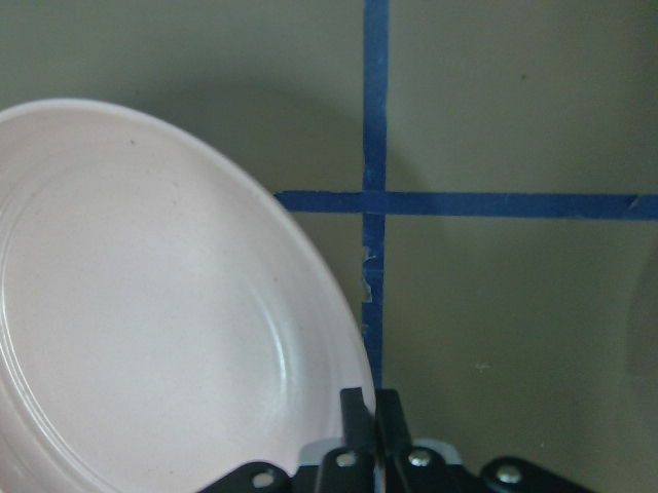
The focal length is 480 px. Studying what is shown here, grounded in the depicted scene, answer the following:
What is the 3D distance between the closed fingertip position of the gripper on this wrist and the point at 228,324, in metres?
0.061

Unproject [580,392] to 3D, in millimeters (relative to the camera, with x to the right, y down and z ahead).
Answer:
(108, 63, 207)

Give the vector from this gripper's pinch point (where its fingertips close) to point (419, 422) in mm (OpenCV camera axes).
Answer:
(30, 26, 69)

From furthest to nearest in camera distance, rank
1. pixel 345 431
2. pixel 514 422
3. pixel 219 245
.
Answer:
1. pixel 514 422
2. pixel 219 245
3. pixel 345 431

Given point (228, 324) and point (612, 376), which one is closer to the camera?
point (228, 324)

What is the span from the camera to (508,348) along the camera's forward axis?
0.209m

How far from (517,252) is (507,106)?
0.193 ft

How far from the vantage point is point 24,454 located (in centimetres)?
21.3

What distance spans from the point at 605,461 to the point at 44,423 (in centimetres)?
25.1

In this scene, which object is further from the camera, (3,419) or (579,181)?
(3,419)

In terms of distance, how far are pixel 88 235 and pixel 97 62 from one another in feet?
0.296

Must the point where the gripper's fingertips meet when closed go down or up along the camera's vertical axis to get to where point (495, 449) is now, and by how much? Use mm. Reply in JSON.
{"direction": "down", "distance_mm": 37}

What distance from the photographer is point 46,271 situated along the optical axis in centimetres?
19.1

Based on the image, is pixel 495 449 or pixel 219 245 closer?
pixel 219 245

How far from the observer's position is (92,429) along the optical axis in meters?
0.208

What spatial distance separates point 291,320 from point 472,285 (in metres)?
0.084

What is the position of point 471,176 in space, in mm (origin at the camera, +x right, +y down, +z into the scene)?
(57, -29, 194)

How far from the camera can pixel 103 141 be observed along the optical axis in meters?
0.163

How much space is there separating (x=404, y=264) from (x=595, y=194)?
80mm

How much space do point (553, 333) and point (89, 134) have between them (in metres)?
0.196

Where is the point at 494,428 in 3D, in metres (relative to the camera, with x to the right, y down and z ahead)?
(0.075, 0.084, 0.221)

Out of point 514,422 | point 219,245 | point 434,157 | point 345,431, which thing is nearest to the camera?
point 345,431

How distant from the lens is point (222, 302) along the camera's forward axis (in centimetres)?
17.5

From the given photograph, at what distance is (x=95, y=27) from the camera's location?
0.214 meters

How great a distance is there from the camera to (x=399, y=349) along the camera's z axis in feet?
0.727

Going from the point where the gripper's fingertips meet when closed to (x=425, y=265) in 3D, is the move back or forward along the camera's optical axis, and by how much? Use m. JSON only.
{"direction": "forward", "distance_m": 0.048}

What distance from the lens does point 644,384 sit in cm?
20.0
